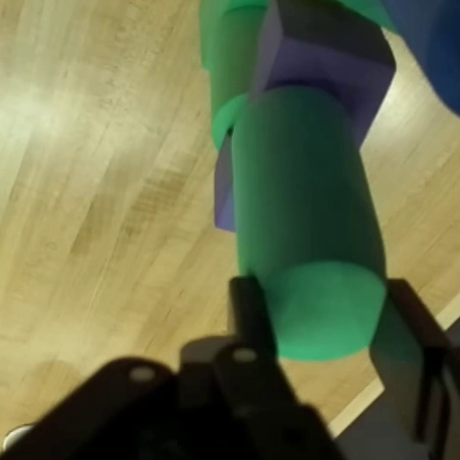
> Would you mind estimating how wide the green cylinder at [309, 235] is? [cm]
3.4
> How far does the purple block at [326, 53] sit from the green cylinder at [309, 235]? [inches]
2.8
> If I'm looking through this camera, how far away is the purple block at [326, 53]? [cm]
20.1
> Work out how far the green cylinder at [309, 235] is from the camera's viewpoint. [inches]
6.1
